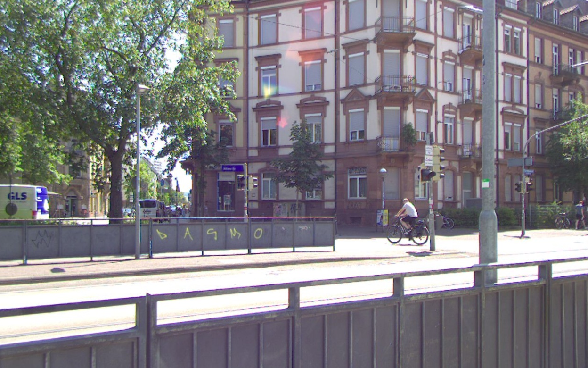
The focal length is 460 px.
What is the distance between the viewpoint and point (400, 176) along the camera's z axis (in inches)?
1215

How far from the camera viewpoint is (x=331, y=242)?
17.2m

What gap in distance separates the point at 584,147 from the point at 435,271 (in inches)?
1180

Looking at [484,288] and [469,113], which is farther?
[469,113]

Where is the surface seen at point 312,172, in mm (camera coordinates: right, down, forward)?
(1083, -696, 29266)

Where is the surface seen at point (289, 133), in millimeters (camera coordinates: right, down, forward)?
(-349, -3437, 33373)

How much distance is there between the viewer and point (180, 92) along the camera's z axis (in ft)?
53.6

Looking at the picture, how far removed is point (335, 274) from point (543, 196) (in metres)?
36.2

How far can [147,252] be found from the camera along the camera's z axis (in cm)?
1137

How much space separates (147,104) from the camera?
1693 cm

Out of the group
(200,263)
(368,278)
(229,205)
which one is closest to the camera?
(368,278)

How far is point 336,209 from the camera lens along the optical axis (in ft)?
105

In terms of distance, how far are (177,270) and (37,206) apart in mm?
17422

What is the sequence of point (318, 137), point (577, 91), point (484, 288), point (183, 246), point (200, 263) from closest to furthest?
point (484, 288) → point (200, 263) → point (183, 246) → point (318, 137) → point (577, 91)

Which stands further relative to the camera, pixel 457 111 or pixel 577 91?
pixel 577 91

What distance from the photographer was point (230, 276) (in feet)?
30.1

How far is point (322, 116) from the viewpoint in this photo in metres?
32.7

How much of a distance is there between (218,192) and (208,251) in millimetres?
30210

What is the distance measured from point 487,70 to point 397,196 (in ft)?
92.1

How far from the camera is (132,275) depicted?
9.12 meters

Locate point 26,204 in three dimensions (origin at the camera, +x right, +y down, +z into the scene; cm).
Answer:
(-1392, 104, 2309)

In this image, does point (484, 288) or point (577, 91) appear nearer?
point (484, 288)

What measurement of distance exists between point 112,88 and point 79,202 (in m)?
50.6
